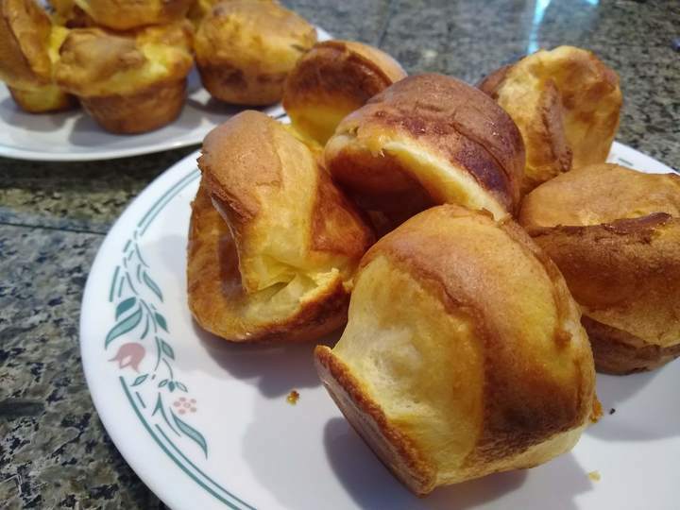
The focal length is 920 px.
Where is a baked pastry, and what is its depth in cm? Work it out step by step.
Location: (462, 352)
Endpoints: (419, 213), (496, 471)
Size in the image = sqrt((496 - 419)^2 + (471 - 213)^2) = 269 px
Physical size: about 7.2 cm
Depth = focal length * physical size / size in the image = 920 * 7.2 / 269 = 24.6 cm
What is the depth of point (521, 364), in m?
0.238
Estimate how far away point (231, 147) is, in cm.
29.1
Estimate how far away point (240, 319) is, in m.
0.298
